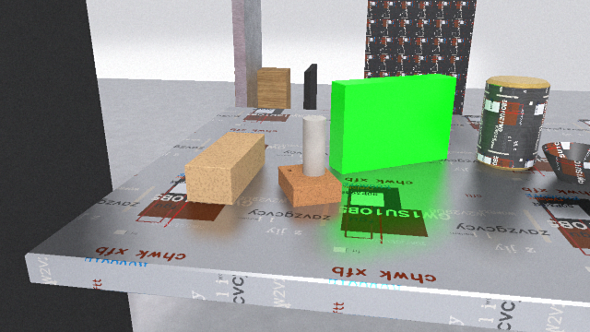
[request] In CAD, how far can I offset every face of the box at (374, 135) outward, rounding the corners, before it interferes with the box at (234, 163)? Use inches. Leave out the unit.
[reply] 3
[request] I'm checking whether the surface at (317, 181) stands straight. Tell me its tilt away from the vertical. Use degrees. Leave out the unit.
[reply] 88
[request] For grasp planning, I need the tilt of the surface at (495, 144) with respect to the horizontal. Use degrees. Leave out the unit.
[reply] 90
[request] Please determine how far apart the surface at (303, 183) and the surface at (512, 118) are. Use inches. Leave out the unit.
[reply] 11
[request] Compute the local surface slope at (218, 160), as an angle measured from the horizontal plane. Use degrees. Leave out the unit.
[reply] 0
